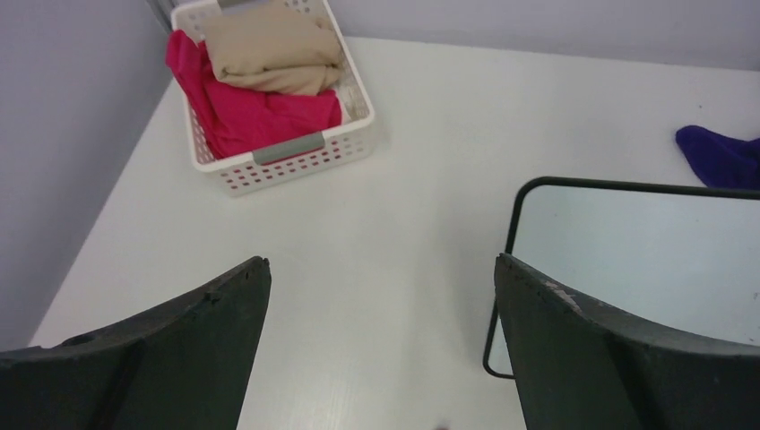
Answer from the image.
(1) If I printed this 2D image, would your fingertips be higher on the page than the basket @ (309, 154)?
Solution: No
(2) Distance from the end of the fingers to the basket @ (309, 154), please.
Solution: About 335mm
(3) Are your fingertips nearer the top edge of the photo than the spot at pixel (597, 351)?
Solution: Yes
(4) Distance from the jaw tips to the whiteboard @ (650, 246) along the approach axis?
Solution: About 80mm
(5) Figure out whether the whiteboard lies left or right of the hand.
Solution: Right
